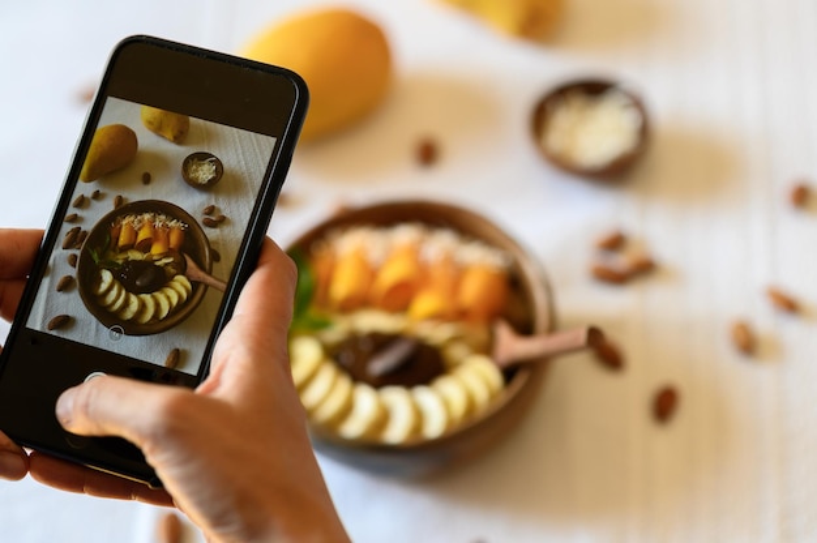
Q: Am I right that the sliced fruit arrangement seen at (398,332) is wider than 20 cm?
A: no
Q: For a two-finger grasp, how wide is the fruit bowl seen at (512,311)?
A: 14.3 cm
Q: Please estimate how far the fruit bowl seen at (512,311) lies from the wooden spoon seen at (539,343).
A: 6.0 cm
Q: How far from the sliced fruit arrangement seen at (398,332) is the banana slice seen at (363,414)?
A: 5.9 cm
